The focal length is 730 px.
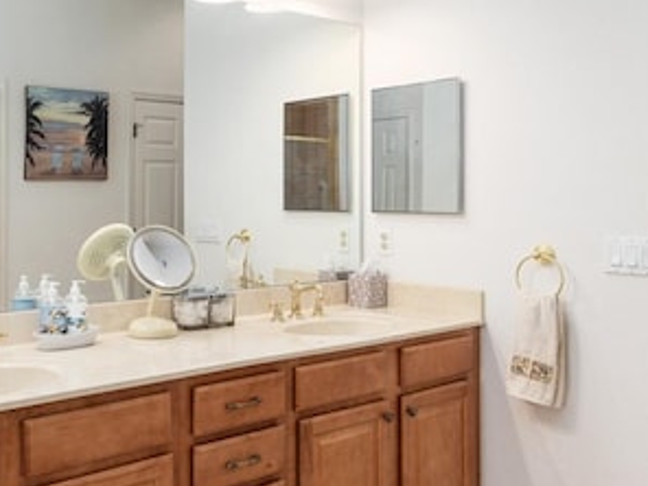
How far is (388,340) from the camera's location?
98.7 inches

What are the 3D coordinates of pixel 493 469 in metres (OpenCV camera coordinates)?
(0.59, 0.82, 2.86)

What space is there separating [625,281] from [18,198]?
1921 mm

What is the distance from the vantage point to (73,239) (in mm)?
2253

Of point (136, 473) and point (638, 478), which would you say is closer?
point (136, 473)

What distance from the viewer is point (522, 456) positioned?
9.15 ft

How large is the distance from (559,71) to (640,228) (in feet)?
1.93

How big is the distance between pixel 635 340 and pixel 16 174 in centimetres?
200

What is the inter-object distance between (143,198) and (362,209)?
1.09 meters

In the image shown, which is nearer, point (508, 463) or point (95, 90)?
point (95, 90)

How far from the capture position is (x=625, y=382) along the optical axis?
253 cm

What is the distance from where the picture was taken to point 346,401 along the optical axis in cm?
238

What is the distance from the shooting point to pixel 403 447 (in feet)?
8.44

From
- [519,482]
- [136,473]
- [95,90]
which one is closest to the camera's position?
[136,473]

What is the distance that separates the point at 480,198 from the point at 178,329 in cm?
123

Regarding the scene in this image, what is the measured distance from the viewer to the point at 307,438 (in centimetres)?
226

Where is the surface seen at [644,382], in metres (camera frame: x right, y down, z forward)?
(0.96, 0.42, 2.49)

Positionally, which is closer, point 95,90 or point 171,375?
point 171,375

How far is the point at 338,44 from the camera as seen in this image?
3.11 m

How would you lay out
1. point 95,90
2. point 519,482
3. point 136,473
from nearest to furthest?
point 136,473
point 95,90
point 519,482

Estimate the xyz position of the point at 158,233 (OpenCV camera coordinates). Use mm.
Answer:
(-584, -35, 2500)

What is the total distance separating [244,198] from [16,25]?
1103 millimetres

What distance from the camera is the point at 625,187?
2494 millimetres
